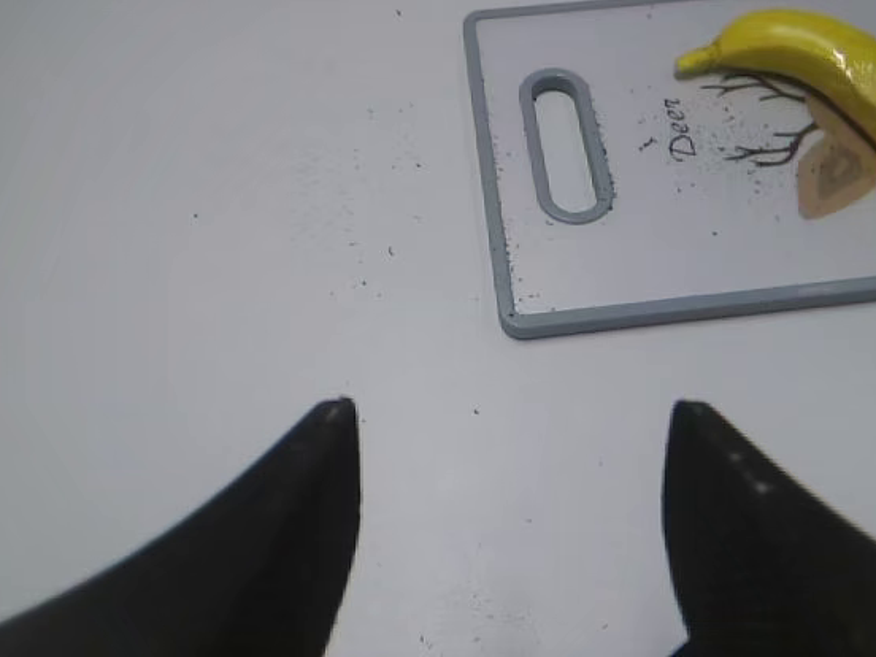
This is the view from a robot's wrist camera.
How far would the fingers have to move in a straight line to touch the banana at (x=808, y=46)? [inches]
14.9 inches.

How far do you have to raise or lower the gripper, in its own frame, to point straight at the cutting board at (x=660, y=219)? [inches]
2.1 inches down.

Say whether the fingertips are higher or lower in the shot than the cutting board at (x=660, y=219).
Lower.

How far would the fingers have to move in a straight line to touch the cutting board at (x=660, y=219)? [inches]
11.7 inches.

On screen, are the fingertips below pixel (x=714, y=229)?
Yes.

